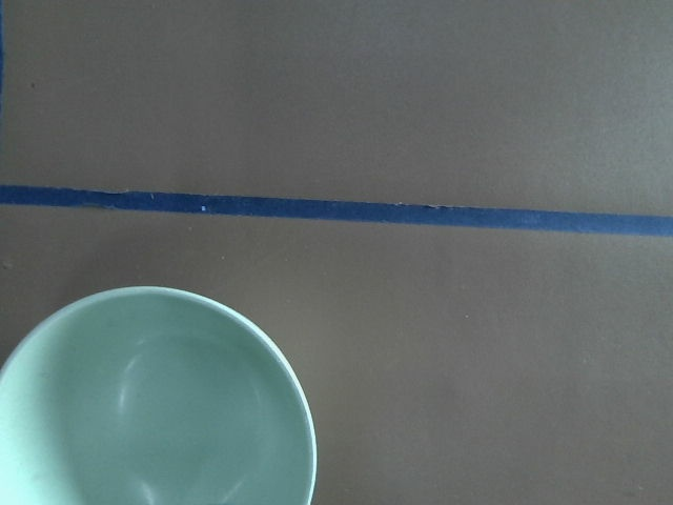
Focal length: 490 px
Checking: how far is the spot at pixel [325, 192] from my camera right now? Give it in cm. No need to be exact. Approximately 25 centimeters
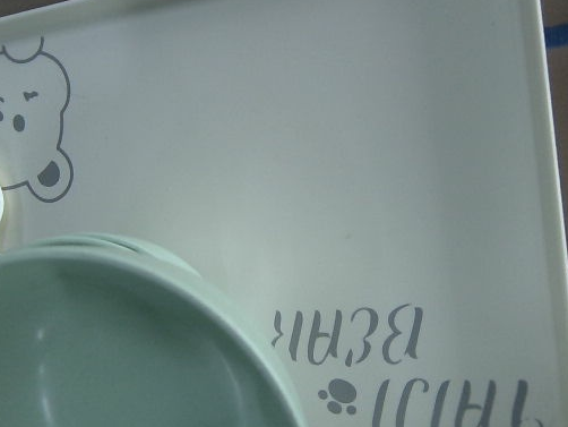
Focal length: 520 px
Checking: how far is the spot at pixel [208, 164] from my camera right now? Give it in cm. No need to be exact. Approximately 28 centimeters
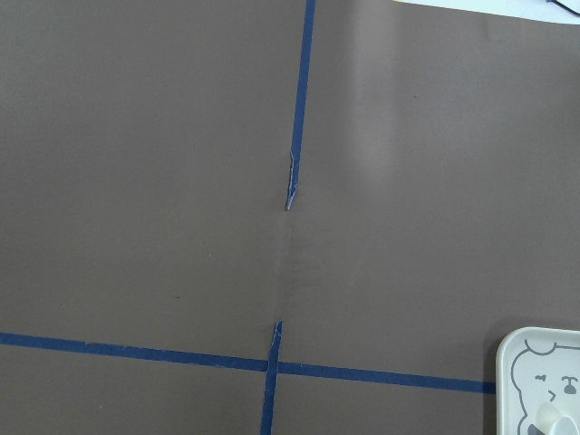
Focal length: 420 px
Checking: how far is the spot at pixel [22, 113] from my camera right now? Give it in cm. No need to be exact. Approximately 42 centimeters
